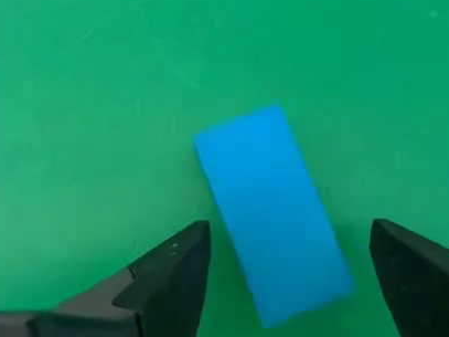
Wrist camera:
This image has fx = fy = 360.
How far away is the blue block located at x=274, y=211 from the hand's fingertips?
I'd put it at 1.2 centimetres.

